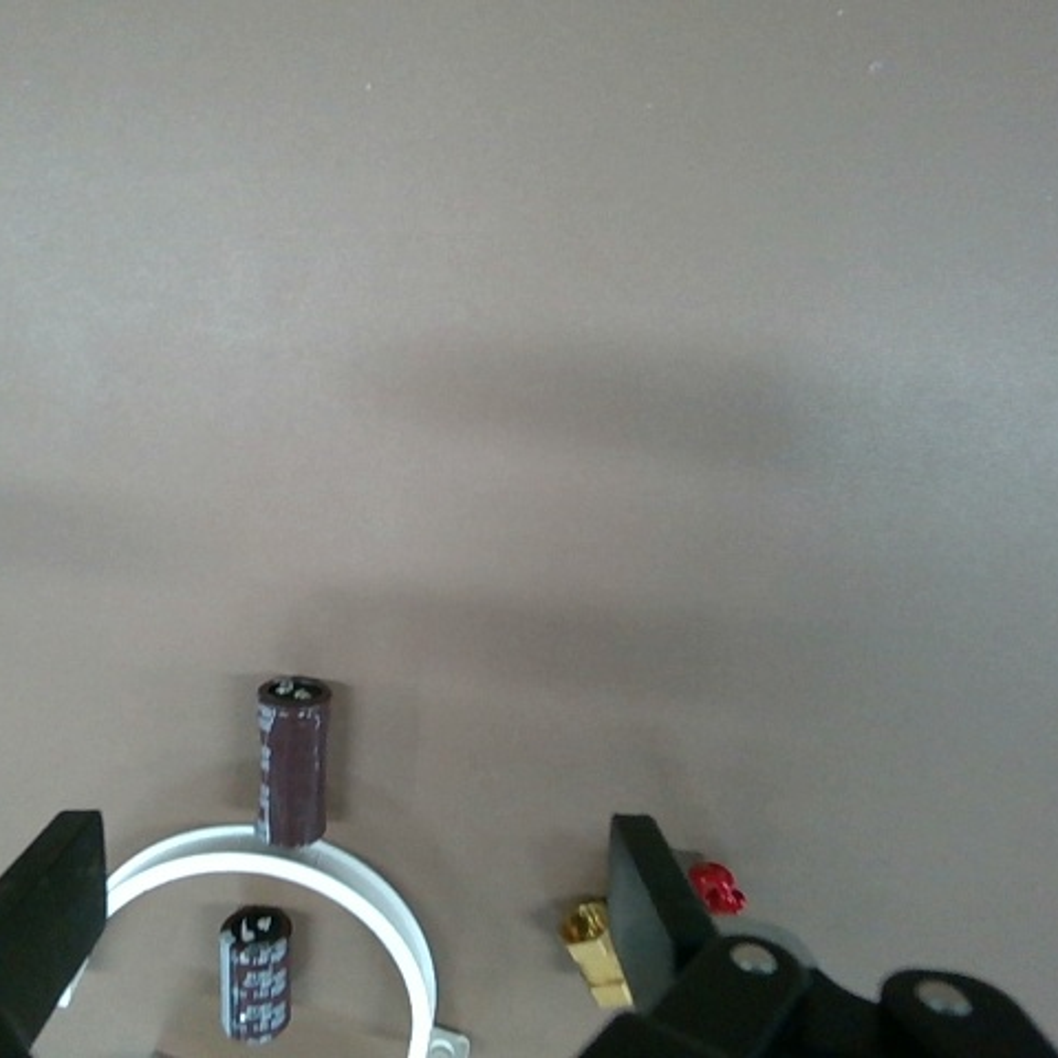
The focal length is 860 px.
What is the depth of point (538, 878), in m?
0.37
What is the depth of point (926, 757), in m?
0.35
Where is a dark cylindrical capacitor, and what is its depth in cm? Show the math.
Pixel: (258, 931)
Opposite edges: (221, 975), (287, 975)
Apparent size = 287 - 221 = 66 px
True size ≈ 2.7 cm
Depth = focal length * true size / apparent size = 860 * 2.7 / 66 = 35.2 cm
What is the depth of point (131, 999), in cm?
38.9
